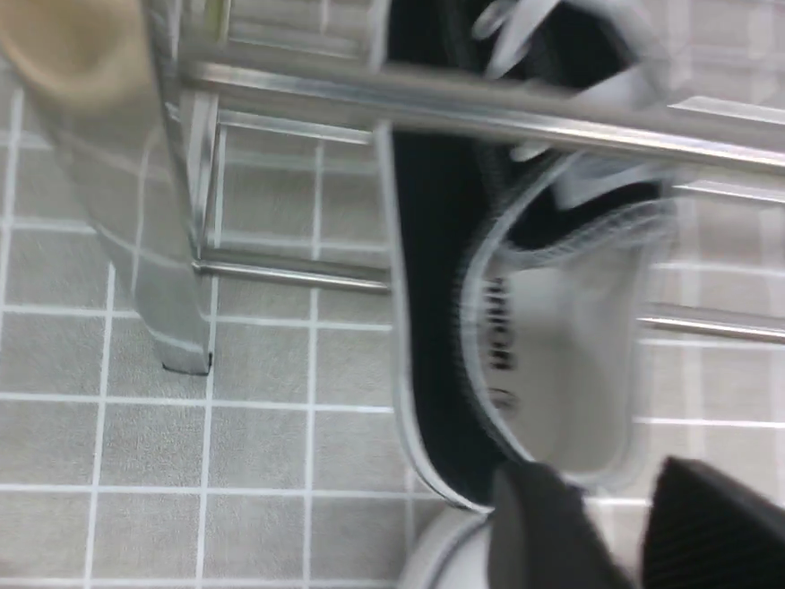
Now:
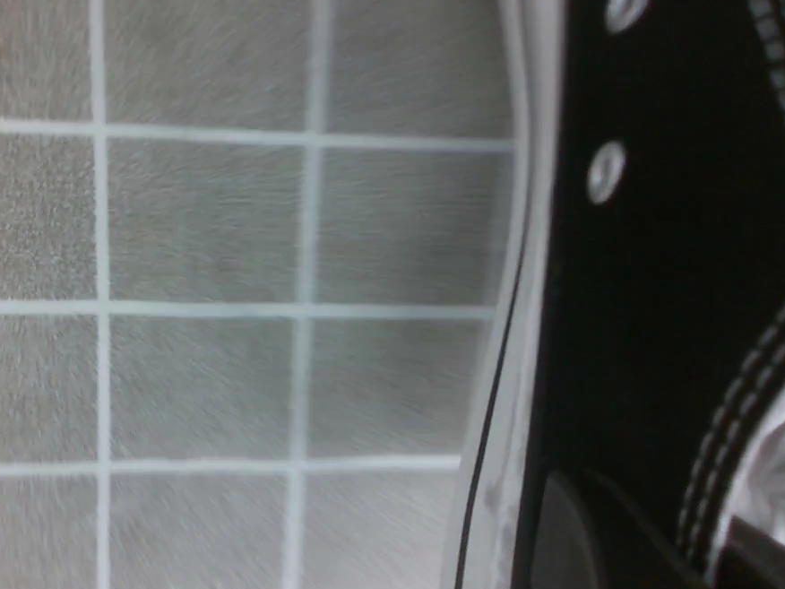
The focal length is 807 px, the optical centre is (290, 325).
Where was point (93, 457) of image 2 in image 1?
out of view
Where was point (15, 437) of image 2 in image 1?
out of view
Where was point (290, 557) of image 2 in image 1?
out of view
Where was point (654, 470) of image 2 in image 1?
on the gripper
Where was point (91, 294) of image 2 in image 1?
out of view
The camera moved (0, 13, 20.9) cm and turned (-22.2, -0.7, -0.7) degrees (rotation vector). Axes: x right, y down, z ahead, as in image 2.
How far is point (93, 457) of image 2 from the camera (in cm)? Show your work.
Match in image 1: out of view, so can't triangulate
Depth by eye ≈ 19.6 cm
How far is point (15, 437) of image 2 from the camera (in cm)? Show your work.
Match in image 1: out of view, so can't triangulate
Depth by eye ≈ 19.3 cm
